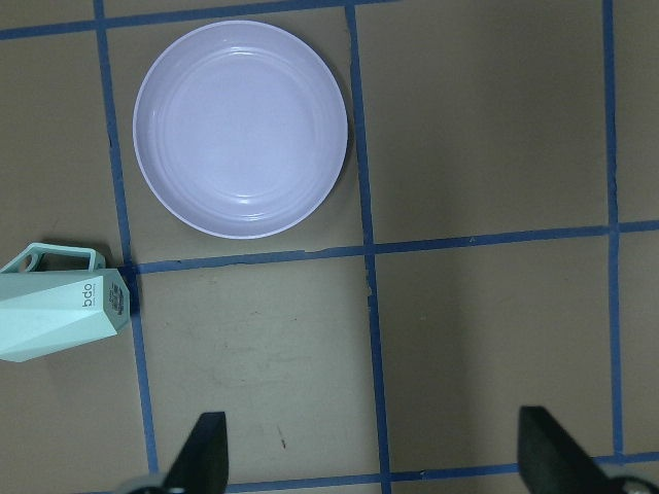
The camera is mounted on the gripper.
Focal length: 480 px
distance from camera to the plate?
A. 46.1 cm B. 98.1 cm
-> A. 46.1 cm
To pick up the plate, how wide is it across?
A. 10.4 cm B. 20.0 cm
-> B. 20.0 cm
